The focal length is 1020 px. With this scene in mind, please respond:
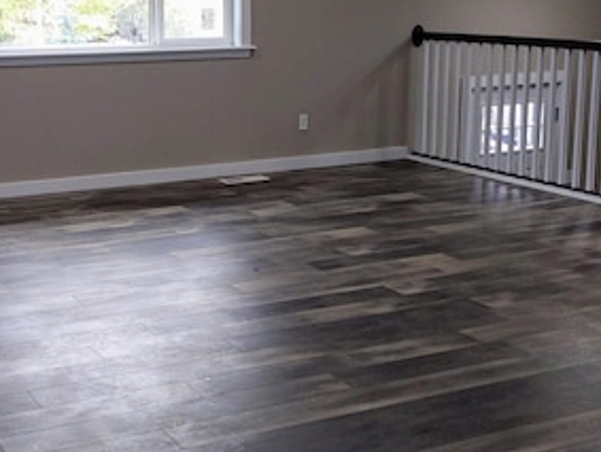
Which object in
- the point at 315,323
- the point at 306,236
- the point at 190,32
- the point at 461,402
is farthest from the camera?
the point at 190,32

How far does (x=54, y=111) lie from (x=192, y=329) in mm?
2980

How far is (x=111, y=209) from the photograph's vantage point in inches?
245

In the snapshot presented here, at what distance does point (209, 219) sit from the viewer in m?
5.98

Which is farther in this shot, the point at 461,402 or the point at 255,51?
the point at 255,51

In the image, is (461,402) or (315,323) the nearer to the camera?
(461,402)

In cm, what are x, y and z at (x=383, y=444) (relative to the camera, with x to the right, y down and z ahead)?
(25, 66, 318)

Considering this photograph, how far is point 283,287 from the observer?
15.5ft

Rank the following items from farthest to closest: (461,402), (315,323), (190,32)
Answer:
(190,32) > (315,323) > (461,402)

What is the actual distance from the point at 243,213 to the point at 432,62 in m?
2.45

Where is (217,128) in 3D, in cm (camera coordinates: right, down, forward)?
(-60, -70, 726)

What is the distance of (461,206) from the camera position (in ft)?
20.9

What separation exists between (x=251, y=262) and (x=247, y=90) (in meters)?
2.49

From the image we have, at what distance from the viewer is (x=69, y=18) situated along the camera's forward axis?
262 inches

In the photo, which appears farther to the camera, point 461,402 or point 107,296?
point 107,296

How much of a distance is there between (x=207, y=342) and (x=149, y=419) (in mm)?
702

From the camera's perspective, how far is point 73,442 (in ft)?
10.3

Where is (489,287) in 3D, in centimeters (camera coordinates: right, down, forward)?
(86, 27, 477)

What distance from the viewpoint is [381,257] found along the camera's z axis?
17.1 feet

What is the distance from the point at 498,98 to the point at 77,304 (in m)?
4.44

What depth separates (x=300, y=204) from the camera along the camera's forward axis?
6428 millimetres

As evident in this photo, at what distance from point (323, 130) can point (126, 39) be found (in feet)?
5.54

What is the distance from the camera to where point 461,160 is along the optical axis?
768 centimetres
